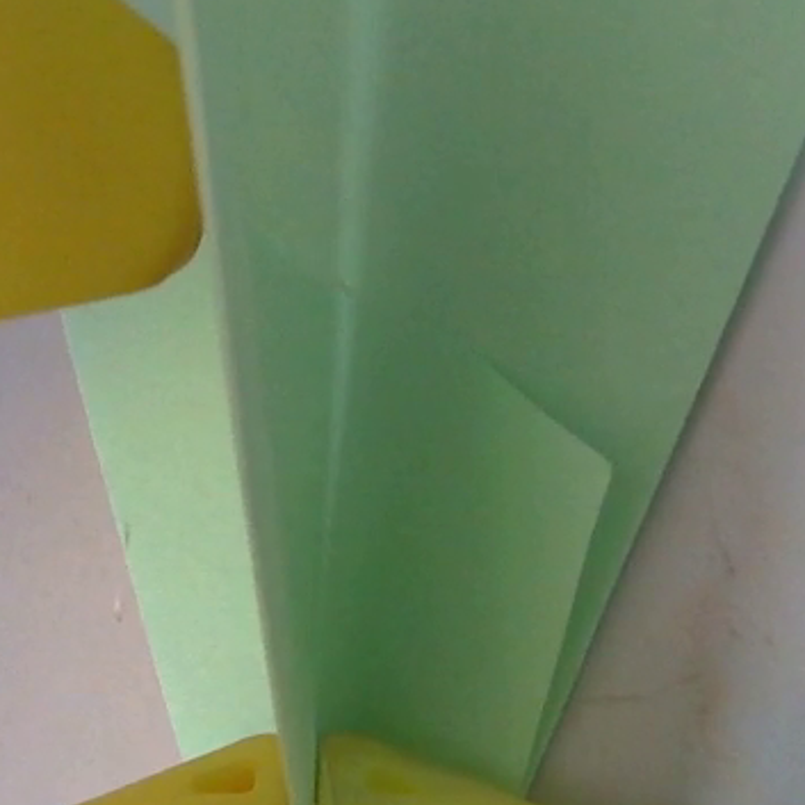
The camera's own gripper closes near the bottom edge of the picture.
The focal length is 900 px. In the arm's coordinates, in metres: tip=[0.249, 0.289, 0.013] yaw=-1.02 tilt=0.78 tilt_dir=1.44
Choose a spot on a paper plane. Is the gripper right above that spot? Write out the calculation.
Paper plane: at (491, 251)
Where the gripper would land: (336, 767)
Offset right in the picture ≈ 0.019 m
Offset up in the picture ≈ 0.053 m
Picture right, in the arm's axes = (cos(yaw), sin(yaw)) = (cos(-1.02), sin(-1.02)) = (0.523, -0.852)
Picture up, in the arm's axes = (-sin(yaw), cos(yaw)) = (0.852, 0.523)
Move = offset right × picture right + offset up × picture up = 0.019 × (0.523, -0.852) + 0.053 × (0.852, 0.523) = (0.055, 0.012) m
Target = tip + move = (0.249, 0.289) + (0.055, 0.012) = (0.304, 0.301) m
Distance to move = √(0.055² + 0.012²) = 0.056 m
Lined up (within 0.02 m)? 0.056 ≥ 0.02, so no
